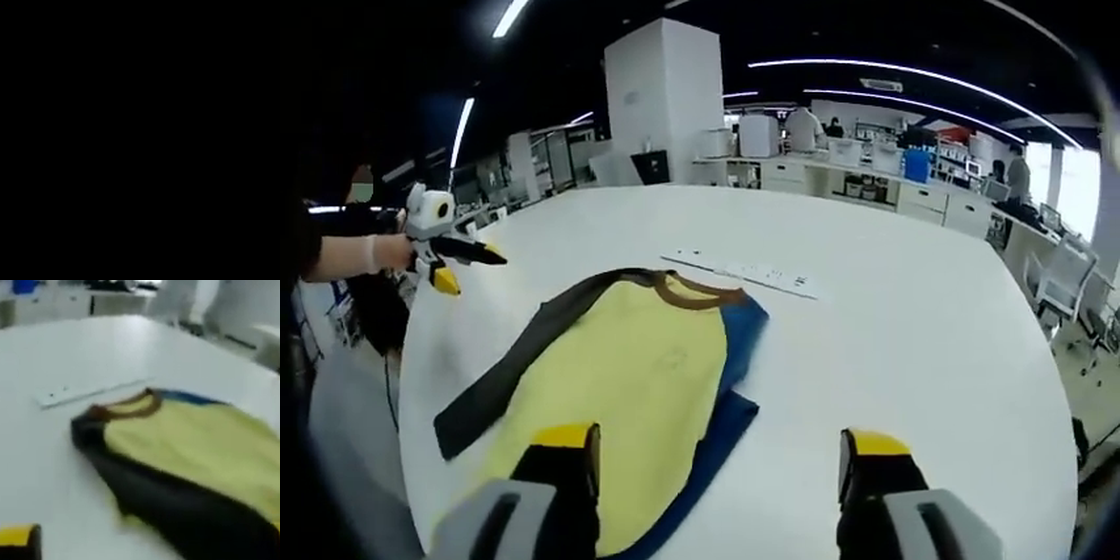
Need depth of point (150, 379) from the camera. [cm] Estimated at 51.4 cm.
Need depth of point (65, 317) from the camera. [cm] Estimated at 214.4 cm.
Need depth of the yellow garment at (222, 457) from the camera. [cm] Estimated at 31.8 cm.
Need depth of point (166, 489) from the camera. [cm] Estimated at 23.9 cm.
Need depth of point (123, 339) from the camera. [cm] Estimated at 75.2 cm.
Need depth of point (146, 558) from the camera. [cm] Estimated at 19.6 cm.
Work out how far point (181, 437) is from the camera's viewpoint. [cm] That's 34.7 cm.
